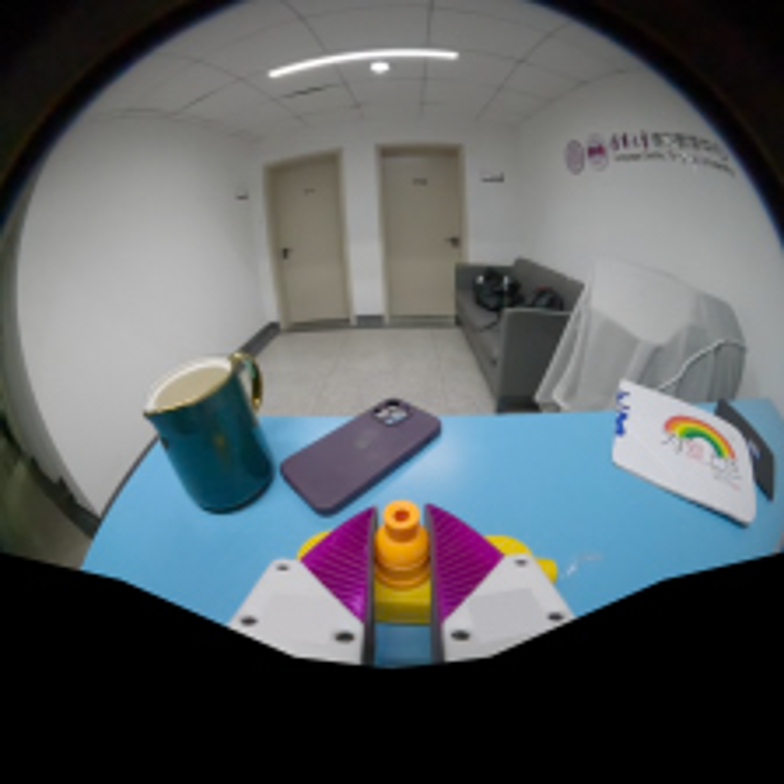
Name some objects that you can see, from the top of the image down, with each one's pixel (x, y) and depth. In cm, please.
1. beige door: [421, 190], 276.0 cm
2. beige door: [306, 197], 279.8 cm
3. black bag: [495, 292], 234.7 cm
4. black bag: [547, 299], 184.9 cm
5. gray sofa: [512, 355], 153.8 cm
6. dark green mug: [204, 414], 19.5 cm
7. purple smartphone: [334, 470], 26.9 cm
8. yellow plastic base: [411, 607], 14.1 cm

